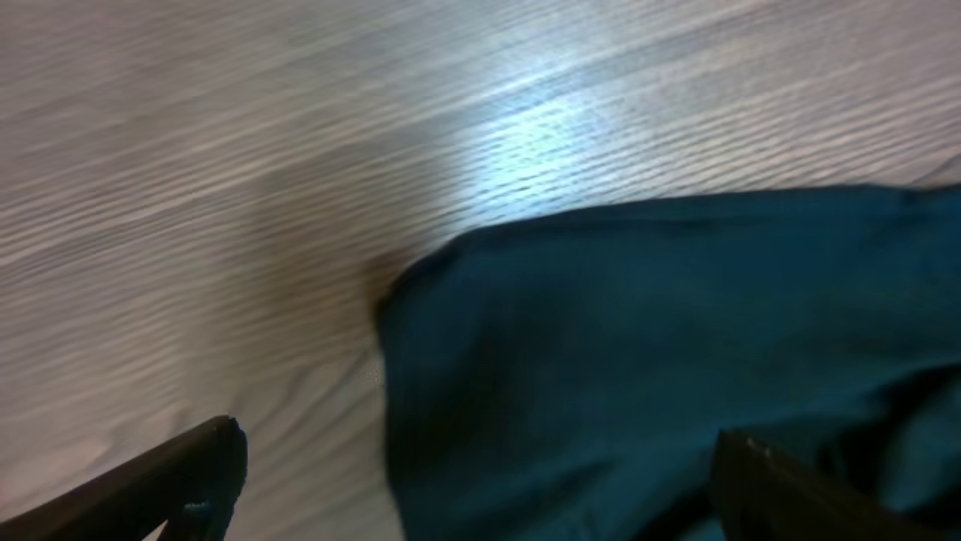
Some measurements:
Sideways, where's the garment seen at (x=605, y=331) compared to the fingertips?
[A] 61 mm left
[B] 61 mm right
[B] 61 mm right
How far off is the garment from whoever took this picture?
[A] 142 mm
[B] 238 mm
[C] 399 mm
[D] 84 mm
[B] 238 mm
